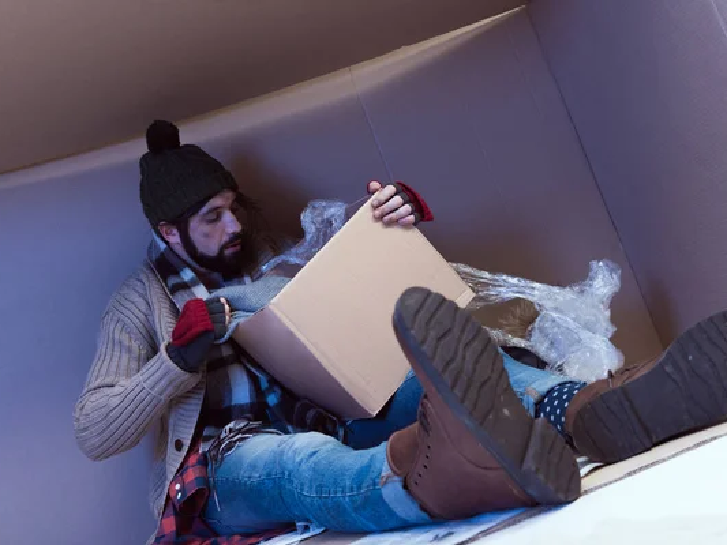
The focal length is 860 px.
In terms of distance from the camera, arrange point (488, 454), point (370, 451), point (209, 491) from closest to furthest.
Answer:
point (488, 454)
point (370, 451)
point (209, 491)

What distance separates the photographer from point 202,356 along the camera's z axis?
126 cm

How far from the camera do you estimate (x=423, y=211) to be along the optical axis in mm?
1372

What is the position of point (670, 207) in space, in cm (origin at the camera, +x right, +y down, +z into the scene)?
(54, -11, 150)

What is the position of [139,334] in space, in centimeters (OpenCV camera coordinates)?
(-37, 10, 144)

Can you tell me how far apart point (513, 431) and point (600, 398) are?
0.20 m

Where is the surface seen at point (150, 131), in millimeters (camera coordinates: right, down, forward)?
(-375, -249, 1517)

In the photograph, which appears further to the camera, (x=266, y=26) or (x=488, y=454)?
(x=266, y=26)

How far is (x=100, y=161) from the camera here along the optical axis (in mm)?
1683

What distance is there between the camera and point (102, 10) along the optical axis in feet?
4.00

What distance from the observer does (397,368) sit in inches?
49.4

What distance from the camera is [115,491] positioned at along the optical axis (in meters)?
1.64

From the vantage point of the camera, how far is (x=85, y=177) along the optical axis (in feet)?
5.51

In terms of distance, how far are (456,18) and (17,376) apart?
1095mm

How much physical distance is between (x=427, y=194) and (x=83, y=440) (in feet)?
2.68

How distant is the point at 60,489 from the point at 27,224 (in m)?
0.51

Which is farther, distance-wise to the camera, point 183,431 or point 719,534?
point 183,431

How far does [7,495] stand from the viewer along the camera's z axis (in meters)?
1.61

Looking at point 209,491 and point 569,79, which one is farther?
point 569,79

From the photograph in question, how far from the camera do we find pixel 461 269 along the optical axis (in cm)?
151

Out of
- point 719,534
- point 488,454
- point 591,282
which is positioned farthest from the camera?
point 591,282

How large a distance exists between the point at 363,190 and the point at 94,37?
0.64m

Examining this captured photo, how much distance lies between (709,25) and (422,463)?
0.82m
